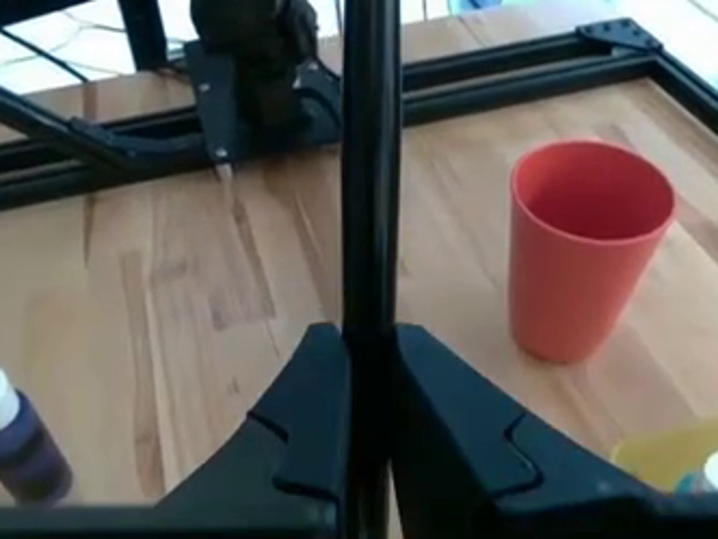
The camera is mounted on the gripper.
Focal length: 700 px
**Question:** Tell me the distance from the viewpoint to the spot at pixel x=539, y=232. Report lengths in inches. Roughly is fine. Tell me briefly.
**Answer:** It's 15 inches away.

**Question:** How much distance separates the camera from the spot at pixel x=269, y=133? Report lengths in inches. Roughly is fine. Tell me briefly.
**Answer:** 24 inches or so.

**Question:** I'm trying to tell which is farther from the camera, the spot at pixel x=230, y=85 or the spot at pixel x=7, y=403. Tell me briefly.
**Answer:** Probably the spot at pixel x=230, y=85.

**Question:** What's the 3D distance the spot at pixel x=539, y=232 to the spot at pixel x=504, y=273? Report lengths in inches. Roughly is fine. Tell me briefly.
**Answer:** I get 6 inches.

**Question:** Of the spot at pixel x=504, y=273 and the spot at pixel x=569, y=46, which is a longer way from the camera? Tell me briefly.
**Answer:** The spot at pixel x=569, y=46 is farther.

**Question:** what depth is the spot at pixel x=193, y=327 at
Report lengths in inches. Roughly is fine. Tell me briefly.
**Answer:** The camera is 19 inches from the spot at pixel x=193, y=327.

